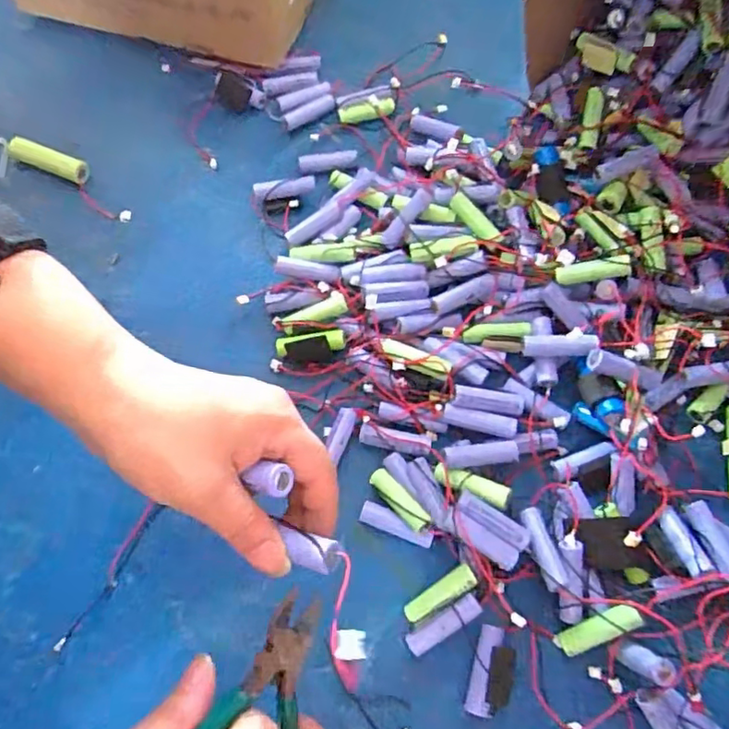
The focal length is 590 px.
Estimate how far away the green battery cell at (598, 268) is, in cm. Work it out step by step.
Opposite edges: (554, 277), (631, 264)
True size: about 5.5 cm
Size in pixels = sqrt((631 - 554)^2 + (277 - 264)^2) = 78 px
Depth = focal length * true size / size in pixels = 590 * 5.5 / 78 = 41.6 cm
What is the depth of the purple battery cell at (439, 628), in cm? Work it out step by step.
Opposite edges: (408, 648), (478, 601)
True size: about 5.1 cm
Size in pixels = sqrt((478 - 408)^2 + (648 - 601)^2) = 84 px
Depth = focal length * true size / size in pixels = 590 * 5.1 / 84 = 35.8 cm
